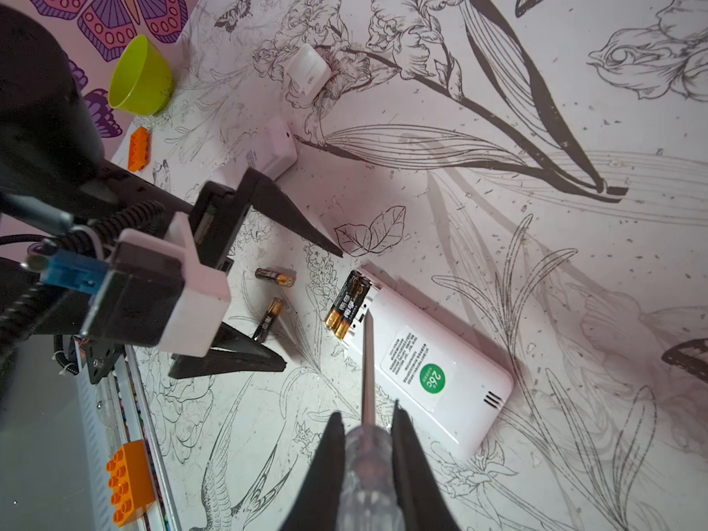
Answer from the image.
> What distance separates point [138, 374] from the camera? Reply in plain English.
About 38.5 centimetres from the camera.
> What distance separates the white cover at [312, 73] from the camera? Reply in plain English.
About 30.2 centimetres from the camera.
> What distance separates the orange brick at [139, 147] from the camera? Reply in plain English.
About 48.1 centimetres from the camera.
> What distance separates point [443, 42] from the camera? Reply in plain English.
About 23.5 centimetres from the camera.
> What distance separates point [103, 478] from the camera? Reply in plain English.
About 37.7 centimetres from the camera.
> What distance separates point [551, 343] from the camera? Reply in plain English.
About 16.5 centimetres from the camera.
> Find the distance between the white cover at [312, 73] and point [103, 478]. Reply in plain English.
Roughly 50.0 centimetres.
> Find the depth of point [419, 346]. Reply in plain English.
It's 18.7 centimetres away.
